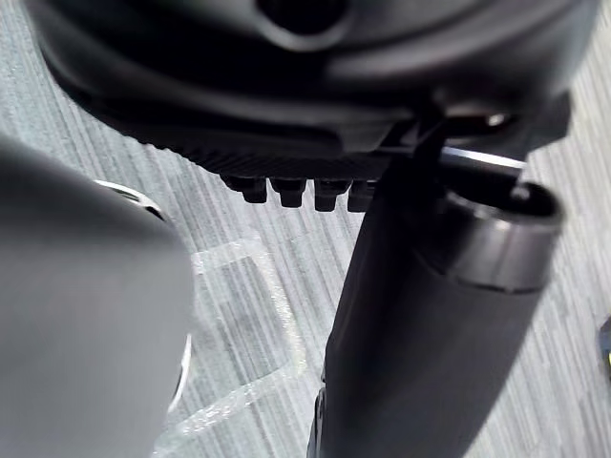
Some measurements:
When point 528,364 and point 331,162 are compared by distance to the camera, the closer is point 331,162.
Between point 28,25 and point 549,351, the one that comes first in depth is point 28,25.
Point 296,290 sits 60.8 cm from the camera.
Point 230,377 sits 54.4 cm from the camera.
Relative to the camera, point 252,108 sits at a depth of 4.3 cm.
